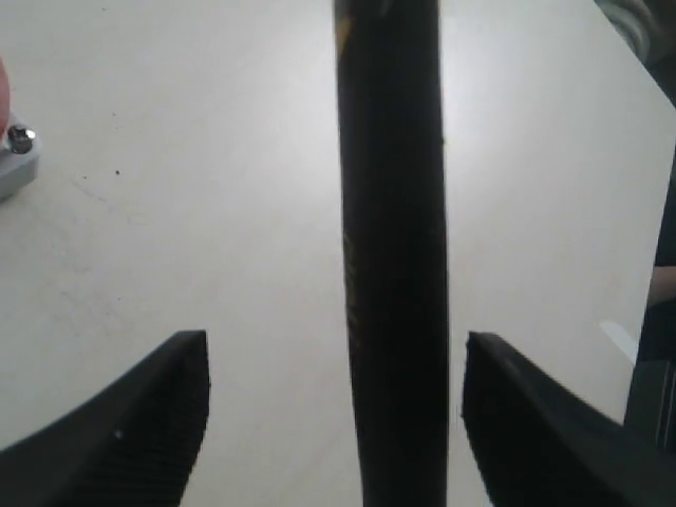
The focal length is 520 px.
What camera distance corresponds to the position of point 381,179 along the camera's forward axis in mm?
80

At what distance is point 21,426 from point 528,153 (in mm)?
375

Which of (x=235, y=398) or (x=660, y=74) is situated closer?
(x=235, y=398)

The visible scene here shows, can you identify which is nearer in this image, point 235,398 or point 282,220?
point 235,398

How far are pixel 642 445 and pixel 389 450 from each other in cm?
3.9

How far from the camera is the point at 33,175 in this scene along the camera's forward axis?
20.5cm

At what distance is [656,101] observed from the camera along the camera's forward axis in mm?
601

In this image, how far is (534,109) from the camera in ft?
1.460

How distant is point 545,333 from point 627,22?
1.961ft

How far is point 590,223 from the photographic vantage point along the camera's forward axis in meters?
0.431

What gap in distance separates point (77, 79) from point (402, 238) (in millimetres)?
208

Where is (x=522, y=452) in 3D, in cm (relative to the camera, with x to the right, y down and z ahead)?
(3.2, 3.8, 9.0)

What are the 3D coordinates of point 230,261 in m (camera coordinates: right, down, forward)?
(-0.049, 0.015, 0.243)

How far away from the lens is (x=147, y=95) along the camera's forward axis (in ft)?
0.818

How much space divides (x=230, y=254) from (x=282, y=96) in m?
0.103

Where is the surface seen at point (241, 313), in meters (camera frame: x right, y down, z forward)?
(-0.043, 0.038, 0.237)

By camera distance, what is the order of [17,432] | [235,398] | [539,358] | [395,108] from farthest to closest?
[539,358], [235,398], [17,432], [395,108]

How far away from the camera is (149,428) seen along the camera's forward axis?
3.35 inches

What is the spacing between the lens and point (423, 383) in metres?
0.088

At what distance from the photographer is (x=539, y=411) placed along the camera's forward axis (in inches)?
3.32

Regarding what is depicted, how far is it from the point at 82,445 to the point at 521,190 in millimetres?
370

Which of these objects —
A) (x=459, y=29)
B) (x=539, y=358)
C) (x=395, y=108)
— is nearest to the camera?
(x=395, y=108)

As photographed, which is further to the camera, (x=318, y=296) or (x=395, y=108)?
(x=318, y=296)
